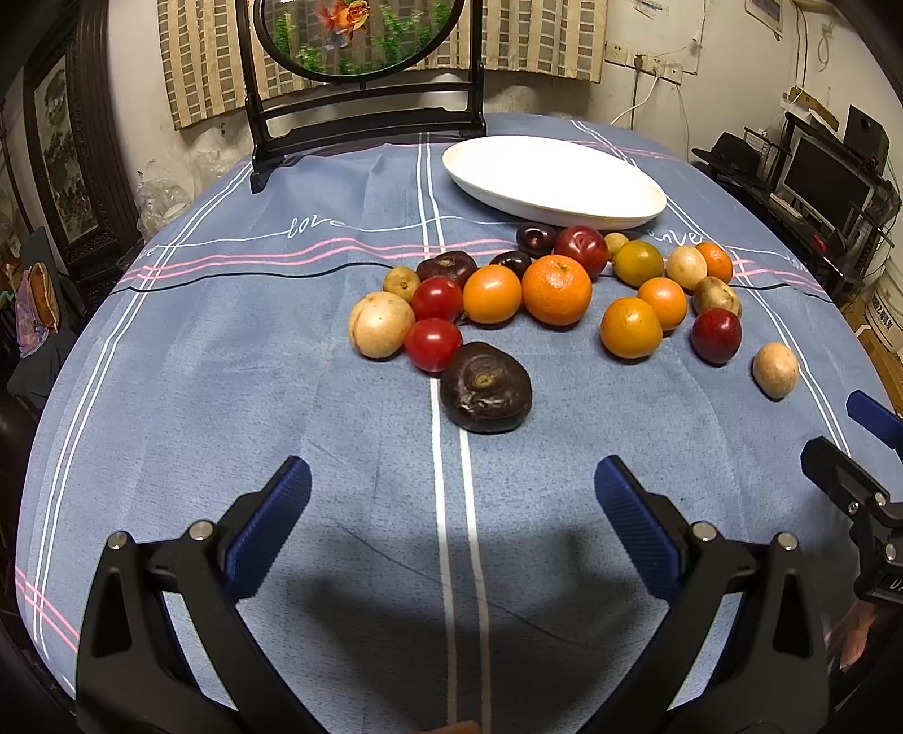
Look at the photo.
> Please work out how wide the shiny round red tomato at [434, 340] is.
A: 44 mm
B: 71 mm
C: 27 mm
C
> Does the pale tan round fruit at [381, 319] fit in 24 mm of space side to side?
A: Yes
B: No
B
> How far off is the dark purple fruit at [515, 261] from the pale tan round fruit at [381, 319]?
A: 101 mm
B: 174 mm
A
